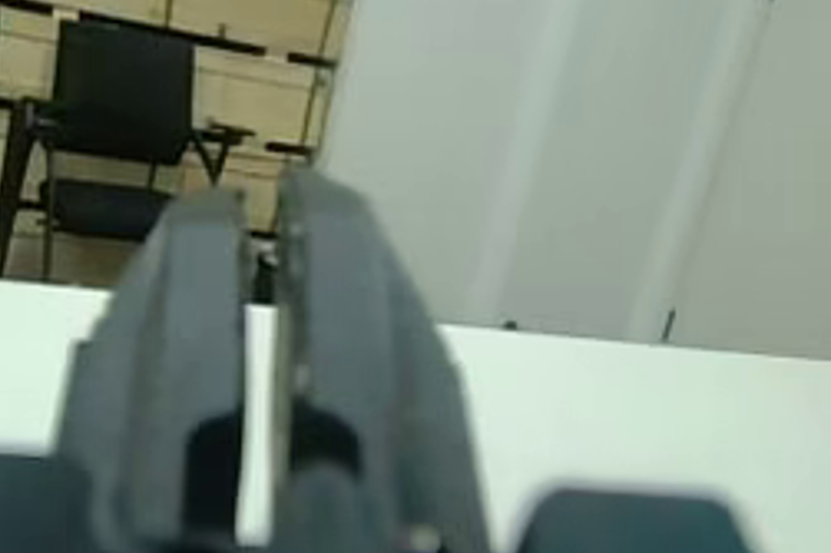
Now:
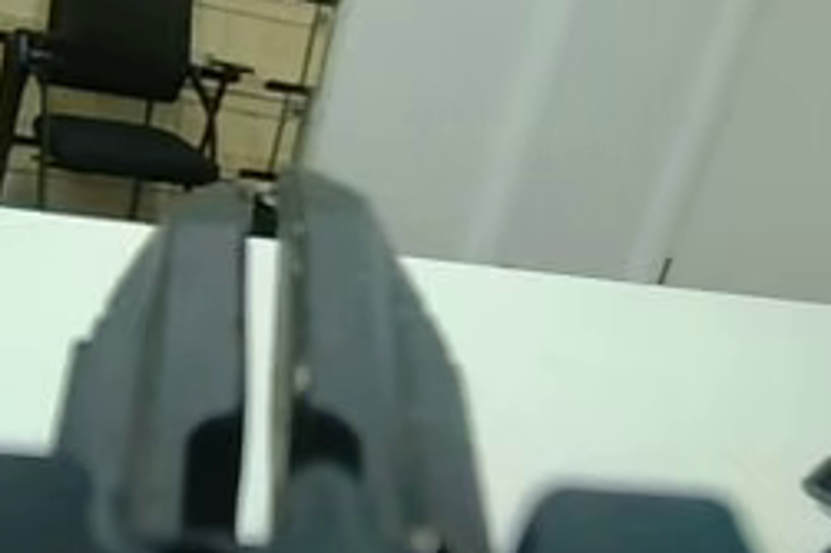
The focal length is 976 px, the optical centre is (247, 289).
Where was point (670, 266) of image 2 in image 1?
[674, 319]
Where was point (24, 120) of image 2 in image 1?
[30, 186]
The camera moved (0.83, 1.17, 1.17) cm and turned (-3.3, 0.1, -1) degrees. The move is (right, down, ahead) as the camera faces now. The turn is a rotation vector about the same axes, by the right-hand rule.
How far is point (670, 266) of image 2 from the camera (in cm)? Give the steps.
Same point in image 1: (674, 319)
Lens distortion: small
Without the rotation = (674, 319) rotated by (3.3, -0.1, 1) degrees = (672, 270)
Shift in y = 270 − 266 = 4 px, too small to triangulate
Depth ≈ 344.7 cm
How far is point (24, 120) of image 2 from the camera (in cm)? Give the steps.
Same point in image 1: (30, 186)
Lens distortion: small
Without the rotation = (30, 186) rotated by (3.3, -0.1, 1) degrees = (29, 125)
Shift in x = 29 − 24 = 5 px, too small to triangulate
Depth ≈ 271.0 cm
